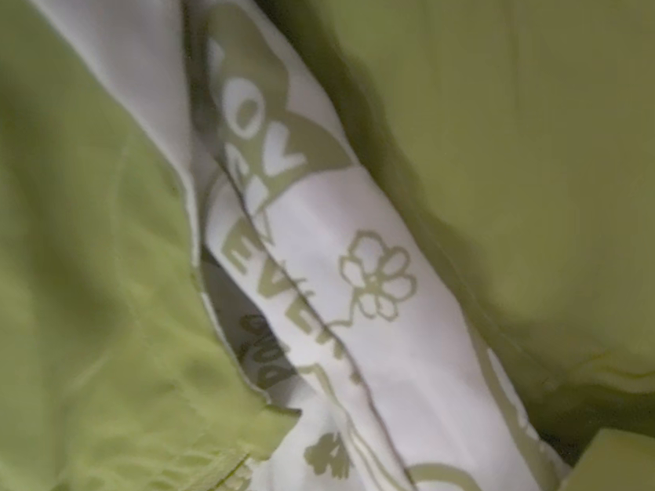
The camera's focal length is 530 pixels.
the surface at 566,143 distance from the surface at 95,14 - 3.2 inches
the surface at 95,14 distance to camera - 3.9 inches
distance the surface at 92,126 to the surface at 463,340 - 3.0 inches
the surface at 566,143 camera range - 4.1 inches
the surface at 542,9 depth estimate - 4.1 inches
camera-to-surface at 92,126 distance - 4.5 inches
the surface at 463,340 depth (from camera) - 3.8 inches
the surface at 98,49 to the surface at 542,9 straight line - 3.0 inches
